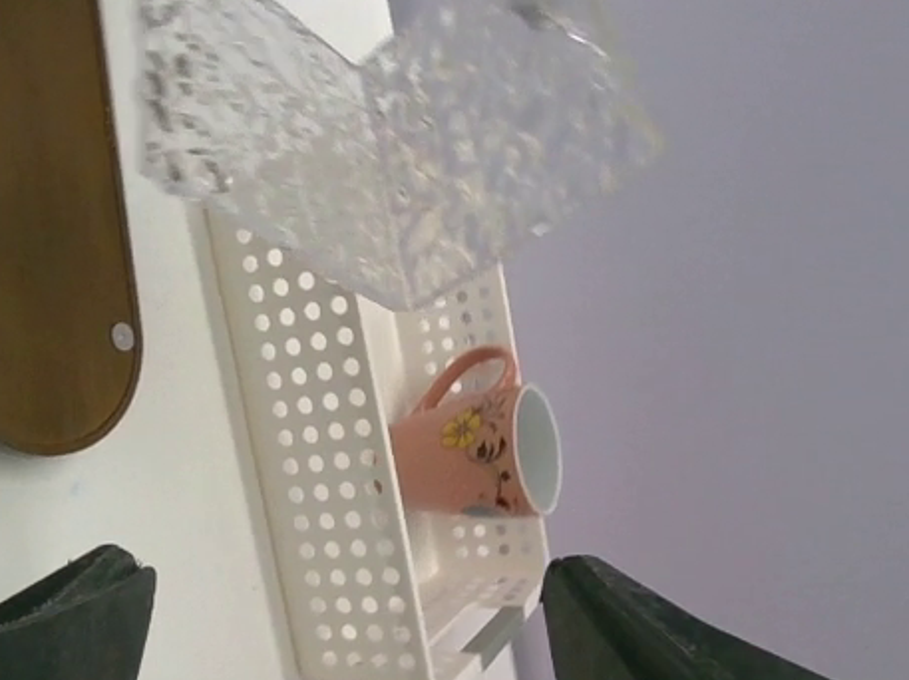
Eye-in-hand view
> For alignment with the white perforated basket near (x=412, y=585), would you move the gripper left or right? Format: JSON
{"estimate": "right"}
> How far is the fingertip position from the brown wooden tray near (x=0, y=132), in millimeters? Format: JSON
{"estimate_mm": 235}
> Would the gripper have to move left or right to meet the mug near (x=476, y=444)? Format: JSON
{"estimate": "right"}
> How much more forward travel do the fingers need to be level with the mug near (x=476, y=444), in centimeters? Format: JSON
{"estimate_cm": 24.7}
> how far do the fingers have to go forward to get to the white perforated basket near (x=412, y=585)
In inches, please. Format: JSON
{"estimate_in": 5.2}
